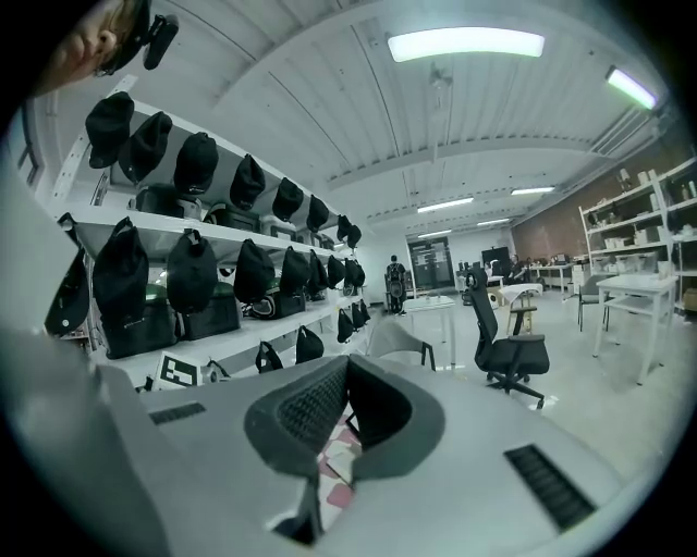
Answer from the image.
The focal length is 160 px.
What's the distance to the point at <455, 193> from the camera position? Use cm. 314.0 centimetres
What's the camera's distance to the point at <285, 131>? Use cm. 137.4 centimetres
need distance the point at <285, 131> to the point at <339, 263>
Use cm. 162.1 centimetres
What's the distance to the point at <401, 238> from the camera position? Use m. 4.312 metres
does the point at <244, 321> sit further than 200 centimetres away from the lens no
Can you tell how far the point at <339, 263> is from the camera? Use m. 1.194 metres
